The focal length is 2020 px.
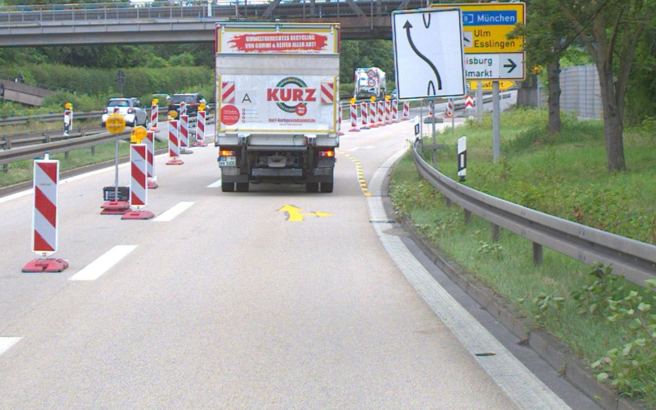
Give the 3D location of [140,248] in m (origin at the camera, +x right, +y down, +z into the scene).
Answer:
(-2.51, 0.57, 27.01)

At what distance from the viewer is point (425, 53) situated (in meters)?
36.2

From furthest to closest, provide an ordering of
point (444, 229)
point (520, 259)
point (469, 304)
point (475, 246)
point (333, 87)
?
1. point (333, 87)
2. point (444, 229)
3. point (475, 246)
4. point (520, 259)
5. point (469, 304)

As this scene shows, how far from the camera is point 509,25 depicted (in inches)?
2065

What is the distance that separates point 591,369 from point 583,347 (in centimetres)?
88

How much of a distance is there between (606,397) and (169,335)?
4.90 metres

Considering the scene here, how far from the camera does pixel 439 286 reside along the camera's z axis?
2134 centimetres

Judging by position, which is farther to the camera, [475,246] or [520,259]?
[475,246]

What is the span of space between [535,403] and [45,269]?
1145 centimetres

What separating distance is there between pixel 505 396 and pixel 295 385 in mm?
1409

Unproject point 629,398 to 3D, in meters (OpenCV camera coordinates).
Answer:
(1.70, 1.08, 11.45)

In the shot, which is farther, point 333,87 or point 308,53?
point 333,87

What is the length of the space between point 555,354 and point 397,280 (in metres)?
7.42

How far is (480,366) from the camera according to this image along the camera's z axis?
14.2 metres

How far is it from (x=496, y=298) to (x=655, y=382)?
26.2 feet

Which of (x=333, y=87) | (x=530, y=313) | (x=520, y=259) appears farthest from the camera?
(x=333, y=87)

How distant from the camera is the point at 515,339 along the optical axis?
16.2 m

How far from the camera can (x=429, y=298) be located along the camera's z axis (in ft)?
65.7

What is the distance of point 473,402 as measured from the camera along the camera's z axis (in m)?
12.3

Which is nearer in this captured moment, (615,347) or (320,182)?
(615,347)

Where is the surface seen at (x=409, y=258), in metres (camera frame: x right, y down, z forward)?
(1.04, 0.68, 25.61)

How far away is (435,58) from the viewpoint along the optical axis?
36274mm

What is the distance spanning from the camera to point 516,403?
12237 millimetres
